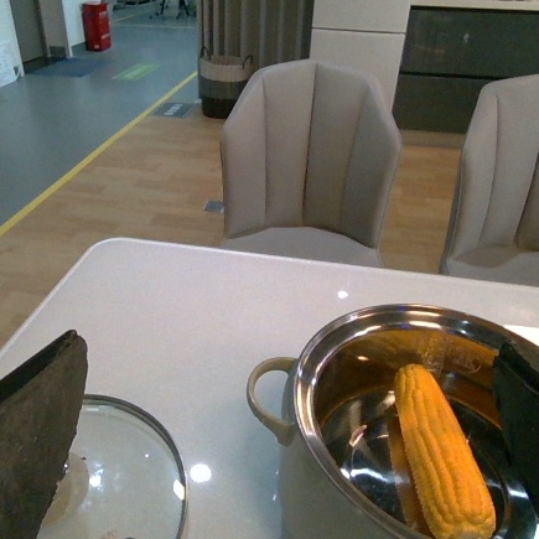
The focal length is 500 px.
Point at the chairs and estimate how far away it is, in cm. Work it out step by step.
Location: (311, 155)
Edges: (221, 148), (394, 169)
Size in the image = sqrt((394 - 221)^2 + (169 - 148)^2) = 174 px
Real size ≈ 46.0 cm
Distance from the camera = focal length * real size / size in the image = 500 * 46.0 / 174 = 132.2 cm
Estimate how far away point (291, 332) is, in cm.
65.7
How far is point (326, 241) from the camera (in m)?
1.436
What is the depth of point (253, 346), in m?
0.635
